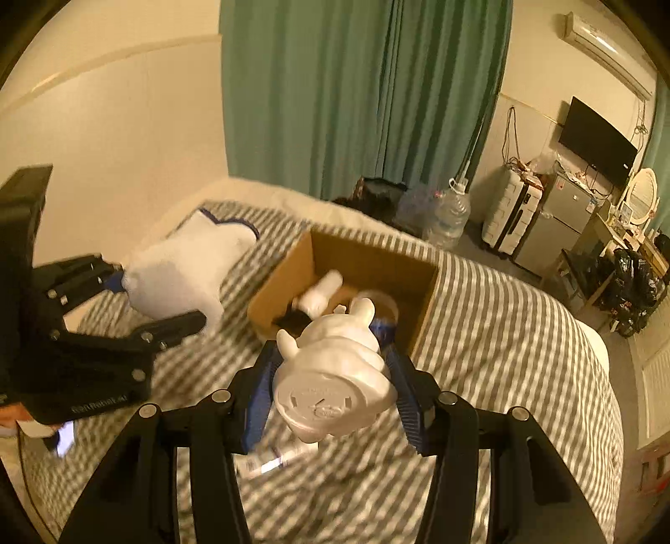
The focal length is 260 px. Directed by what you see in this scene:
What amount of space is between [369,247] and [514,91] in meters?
1.890

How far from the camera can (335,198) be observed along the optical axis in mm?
1675

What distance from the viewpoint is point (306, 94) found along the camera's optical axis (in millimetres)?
973

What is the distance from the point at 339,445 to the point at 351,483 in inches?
2.36

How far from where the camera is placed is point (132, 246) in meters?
0.578

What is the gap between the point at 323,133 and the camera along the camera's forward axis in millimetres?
1239

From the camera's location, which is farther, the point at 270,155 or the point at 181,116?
the point at 270,155

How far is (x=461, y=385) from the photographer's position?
306mm

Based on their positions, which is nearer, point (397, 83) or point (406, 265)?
point (406, 265)

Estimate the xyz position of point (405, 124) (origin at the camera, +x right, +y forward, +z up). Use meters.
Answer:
(0.540, 1.626, 1.138)

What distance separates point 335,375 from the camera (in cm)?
8.4

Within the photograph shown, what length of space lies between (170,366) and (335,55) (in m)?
1.434

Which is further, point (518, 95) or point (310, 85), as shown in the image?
point (518, 95)

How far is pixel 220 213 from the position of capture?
0.601 m

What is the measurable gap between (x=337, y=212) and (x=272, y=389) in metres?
0.668

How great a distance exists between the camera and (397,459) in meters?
0.258

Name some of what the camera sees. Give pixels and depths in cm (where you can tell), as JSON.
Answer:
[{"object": "open cardboard box", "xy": [422, 309]}, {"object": "white plastic figurine", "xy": [335, 371], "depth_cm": 8.5}, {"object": "white bottle", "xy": [322, 293], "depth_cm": 41.4}]

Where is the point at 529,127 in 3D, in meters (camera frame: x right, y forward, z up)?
(1.409, 1.190, 1.064)
